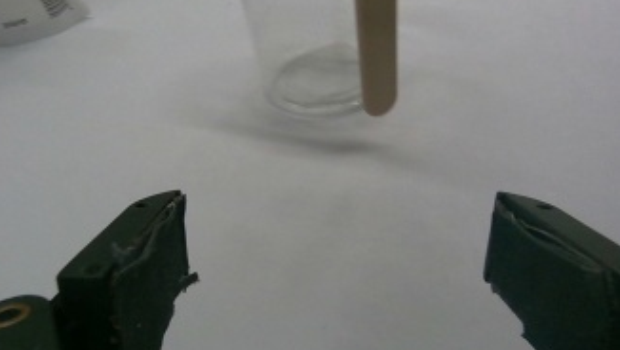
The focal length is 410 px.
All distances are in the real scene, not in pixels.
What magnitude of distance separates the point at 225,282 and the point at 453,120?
0.15 meters

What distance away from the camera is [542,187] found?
18.5 cm

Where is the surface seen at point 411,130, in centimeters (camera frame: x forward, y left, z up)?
(22.3, -5.4, 2.4)

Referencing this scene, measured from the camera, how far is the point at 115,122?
26.1 cm

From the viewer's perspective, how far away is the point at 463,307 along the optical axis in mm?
150

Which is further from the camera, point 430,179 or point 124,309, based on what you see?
point 430,179

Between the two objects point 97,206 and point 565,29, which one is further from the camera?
point 565,29

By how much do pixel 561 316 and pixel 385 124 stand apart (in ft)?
0.54

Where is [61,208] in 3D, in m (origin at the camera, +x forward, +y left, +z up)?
(0.211, 0.129, -0.017)

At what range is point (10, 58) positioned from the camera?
34.8 centimetres

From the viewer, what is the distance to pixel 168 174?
221 mm

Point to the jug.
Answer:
(318,40)

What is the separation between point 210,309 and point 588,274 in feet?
0.43

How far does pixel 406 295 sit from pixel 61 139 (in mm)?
225

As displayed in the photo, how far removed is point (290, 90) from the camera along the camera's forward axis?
24.0 cm

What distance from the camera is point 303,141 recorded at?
227 mm

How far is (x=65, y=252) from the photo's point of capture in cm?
18.9

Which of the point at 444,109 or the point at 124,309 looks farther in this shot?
the point at 444,109
